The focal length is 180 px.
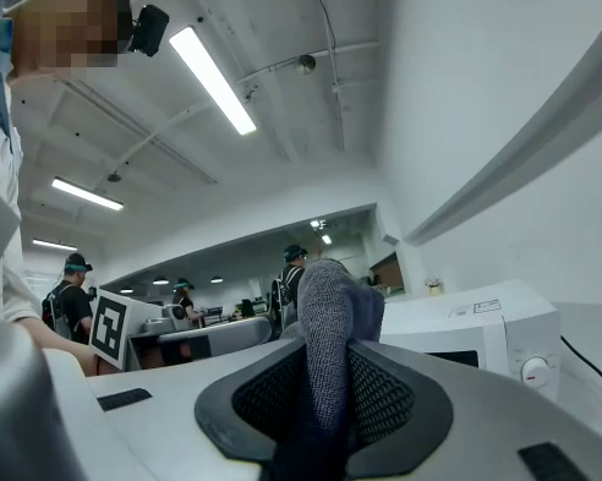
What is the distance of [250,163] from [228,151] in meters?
0.476

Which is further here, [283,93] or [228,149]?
[228,149]

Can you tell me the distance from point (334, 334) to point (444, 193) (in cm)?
144.0

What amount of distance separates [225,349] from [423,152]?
1655 mm

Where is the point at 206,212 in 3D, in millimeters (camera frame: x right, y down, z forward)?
(-1768, -528, 3305)

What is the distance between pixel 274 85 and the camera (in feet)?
5.817

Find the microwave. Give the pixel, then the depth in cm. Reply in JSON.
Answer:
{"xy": [472, 326], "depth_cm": 17.3}

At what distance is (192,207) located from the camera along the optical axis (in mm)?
3413

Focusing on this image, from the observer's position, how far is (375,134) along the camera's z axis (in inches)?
87.22

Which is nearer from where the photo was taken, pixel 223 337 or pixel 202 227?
pixel 223 337

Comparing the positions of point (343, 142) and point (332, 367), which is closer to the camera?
point (332, 367)

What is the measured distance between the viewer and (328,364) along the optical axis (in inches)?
3.35

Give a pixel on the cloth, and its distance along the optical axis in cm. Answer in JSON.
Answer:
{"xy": [332, 299], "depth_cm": 10.1}

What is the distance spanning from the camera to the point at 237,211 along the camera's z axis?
10.286 ft

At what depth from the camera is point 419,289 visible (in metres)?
2.037

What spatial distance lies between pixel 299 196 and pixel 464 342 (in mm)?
2872

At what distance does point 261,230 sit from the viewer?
294.1 cm

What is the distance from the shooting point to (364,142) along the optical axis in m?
2.668

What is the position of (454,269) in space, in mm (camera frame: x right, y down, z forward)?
(1375, 256, 1309)
